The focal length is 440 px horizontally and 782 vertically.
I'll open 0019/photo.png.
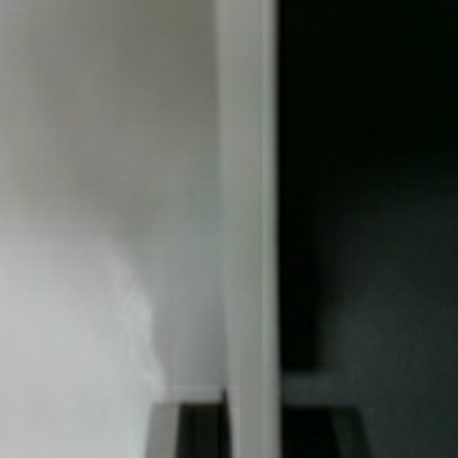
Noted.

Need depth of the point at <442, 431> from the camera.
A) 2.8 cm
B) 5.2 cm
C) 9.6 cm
C) 9.6 cm
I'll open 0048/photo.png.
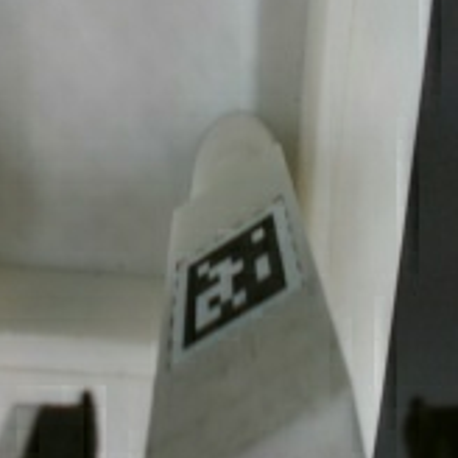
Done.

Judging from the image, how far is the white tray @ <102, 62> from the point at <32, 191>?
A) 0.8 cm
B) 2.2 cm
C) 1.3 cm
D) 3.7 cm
D) 3.7 cm
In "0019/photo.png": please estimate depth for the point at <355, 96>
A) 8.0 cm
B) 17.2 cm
A) 8.0 cm
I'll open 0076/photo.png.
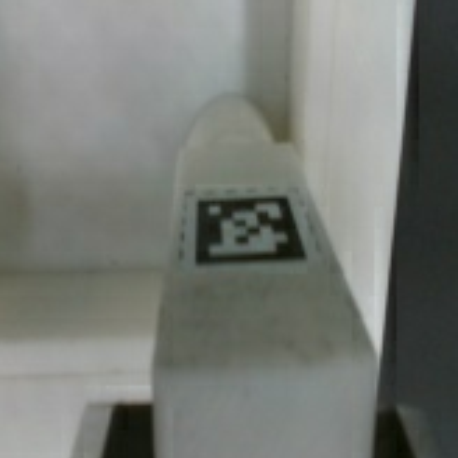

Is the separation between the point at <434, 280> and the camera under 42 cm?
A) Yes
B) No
A) Yes
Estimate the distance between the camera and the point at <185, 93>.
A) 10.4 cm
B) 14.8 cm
B) 14.8 cm
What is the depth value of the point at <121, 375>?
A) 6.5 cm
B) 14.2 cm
B) 14.2 cm
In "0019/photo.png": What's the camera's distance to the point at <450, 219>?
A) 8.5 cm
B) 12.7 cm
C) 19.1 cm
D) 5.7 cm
A) 8.5 cm
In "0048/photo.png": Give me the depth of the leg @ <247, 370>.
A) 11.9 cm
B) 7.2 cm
B) 7.2 cm
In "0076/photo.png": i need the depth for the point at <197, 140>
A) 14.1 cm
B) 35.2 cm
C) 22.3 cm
A) 14.1 cm
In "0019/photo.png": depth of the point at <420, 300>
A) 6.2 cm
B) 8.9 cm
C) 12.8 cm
B) 8.9 cm
